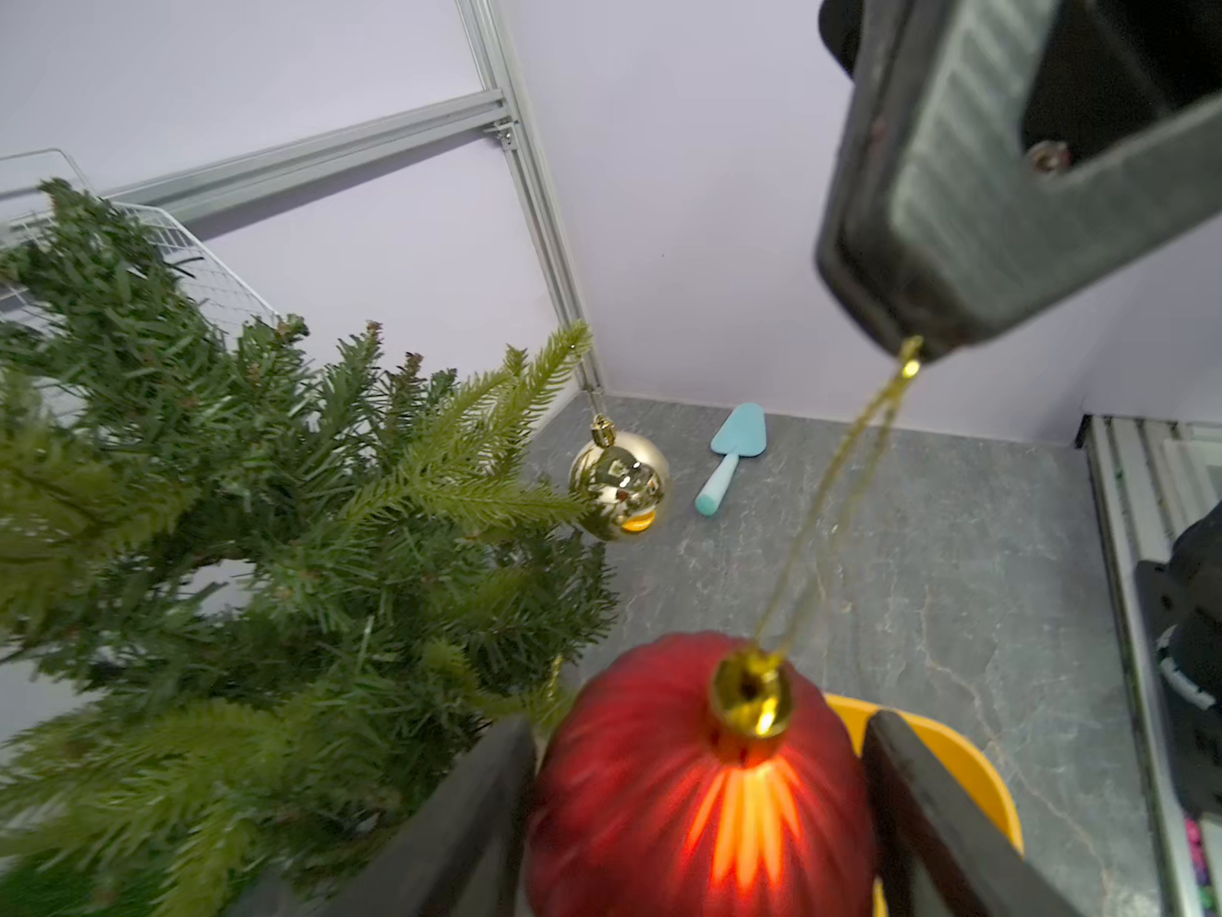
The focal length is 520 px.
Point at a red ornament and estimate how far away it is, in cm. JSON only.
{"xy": [689, 819], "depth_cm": 7.3}
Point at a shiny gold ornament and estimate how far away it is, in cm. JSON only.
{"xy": [617, 472], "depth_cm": 27.4}
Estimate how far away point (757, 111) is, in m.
0.57
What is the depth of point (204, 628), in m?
0.18
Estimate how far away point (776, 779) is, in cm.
7.6
